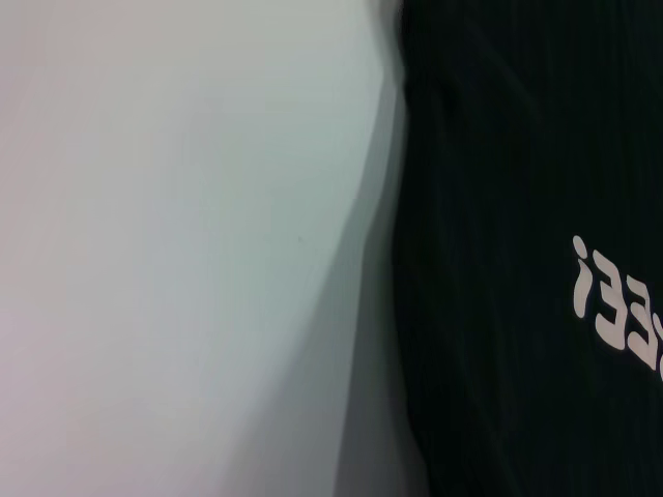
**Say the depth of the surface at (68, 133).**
Looks like 6.3 inches.

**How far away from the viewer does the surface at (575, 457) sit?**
Its depth is about 11.3 inches.

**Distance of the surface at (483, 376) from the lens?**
I'd estimate 9.6 inches.

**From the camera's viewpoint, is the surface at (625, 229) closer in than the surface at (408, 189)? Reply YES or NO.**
NO

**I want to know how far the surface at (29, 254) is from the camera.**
Roughly 5.8 inches.

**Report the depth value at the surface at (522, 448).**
The depth is 10.2 inches.

